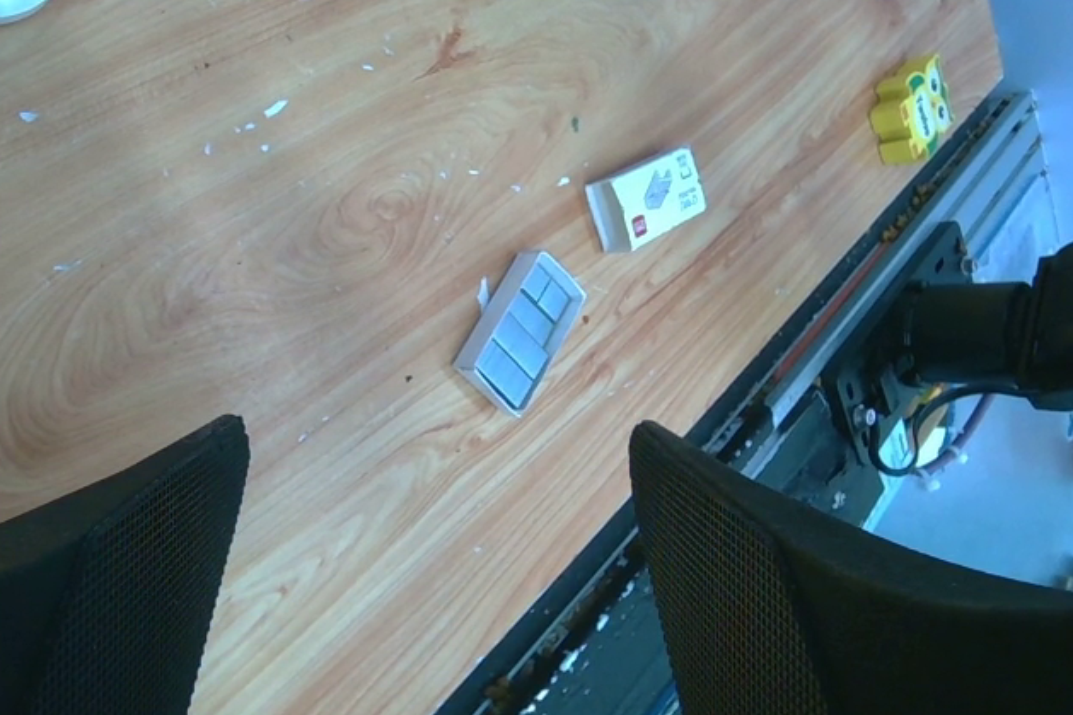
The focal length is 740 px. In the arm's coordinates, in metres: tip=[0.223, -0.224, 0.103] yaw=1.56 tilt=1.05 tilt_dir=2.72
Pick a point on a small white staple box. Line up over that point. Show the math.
Small white staple box: at (649, 197)
Going straight down, the gripper lands at: (259, 405)
Error right in the picture ≈ 0.161 m
Error up in the picture ≈ 0.086 m
Picture right, in the arm's axes = (cos(yaw), sin(yaw)) = (cos(1.56), sin(1.56)) = (0.011, 1.000)
Picture up, in the arm's axes = (-sin(yaw), cos(yaw)) = (-1.000, 0.011)
Move = error right · picture right + error up · picture up = 0.161 · (0.011, 1.000) + 0.086 · (-1.000, 0.011) = (-0.084, 0.162) m
New position = tip + move = (0.223, -0.224) + (-0.084, 0.162) = (0.139, -0.062) m
Length of the move = √((-0.084)² + 0.162²) = 0.182 m
Lined up before moving (within 0.02 m)? 0.182 ≥ 0.02, so no
